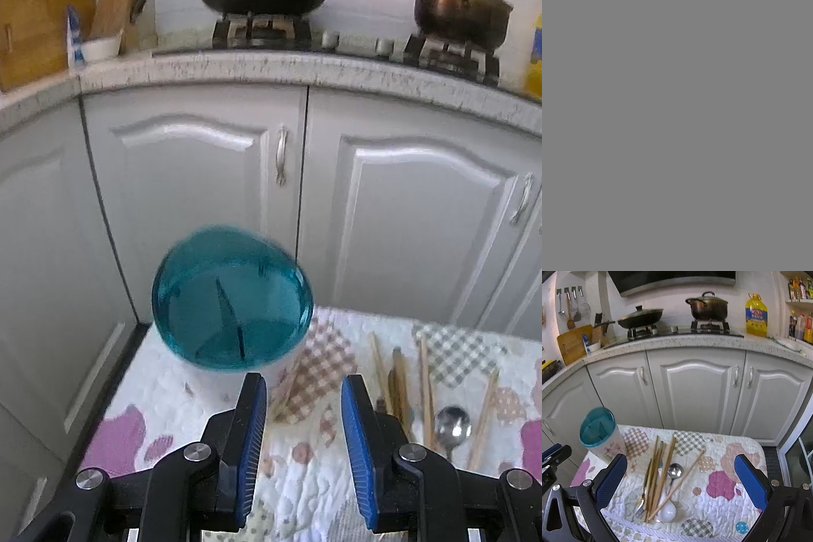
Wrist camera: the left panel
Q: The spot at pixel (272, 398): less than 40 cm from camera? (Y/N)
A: Y.
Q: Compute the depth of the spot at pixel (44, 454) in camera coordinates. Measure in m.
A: 0.587 m.
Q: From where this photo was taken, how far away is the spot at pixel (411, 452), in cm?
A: 7.2 cm.
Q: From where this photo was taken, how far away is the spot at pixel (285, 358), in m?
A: 0.244 m.
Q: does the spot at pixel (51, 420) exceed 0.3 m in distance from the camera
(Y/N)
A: Y.
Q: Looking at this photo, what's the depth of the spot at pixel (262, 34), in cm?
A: 69.3 cm.
